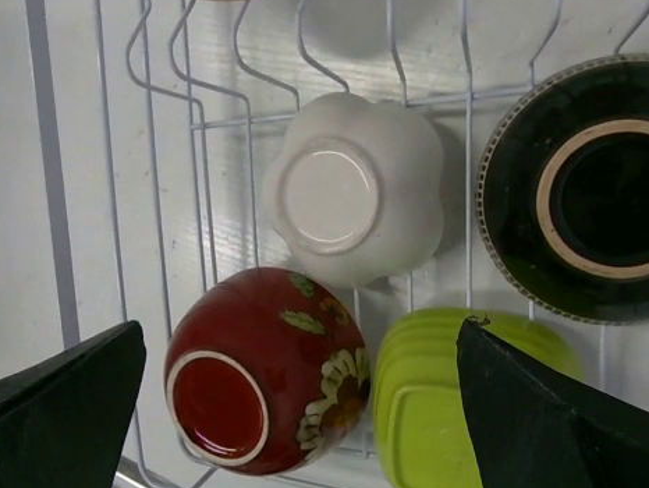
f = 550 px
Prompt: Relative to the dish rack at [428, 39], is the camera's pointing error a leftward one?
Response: yes

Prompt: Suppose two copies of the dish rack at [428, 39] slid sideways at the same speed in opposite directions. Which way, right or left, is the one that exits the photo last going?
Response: left

